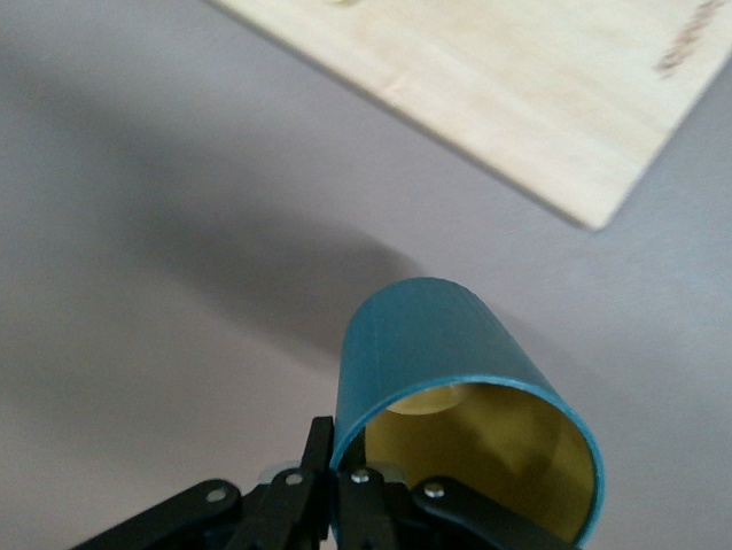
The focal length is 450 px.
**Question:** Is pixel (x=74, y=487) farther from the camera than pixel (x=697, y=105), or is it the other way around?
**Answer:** pixel (x=74, y=487)

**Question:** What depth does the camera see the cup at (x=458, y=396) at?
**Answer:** about 21.2 centimetres

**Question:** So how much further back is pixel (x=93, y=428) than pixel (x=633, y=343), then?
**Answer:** about 5.5 centimetres

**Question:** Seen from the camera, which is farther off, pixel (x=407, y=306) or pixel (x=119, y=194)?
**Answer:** pixel (x=119, y=194)

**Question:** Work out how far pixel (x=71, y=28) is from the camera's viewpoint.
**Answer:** about 27.7 centimetres

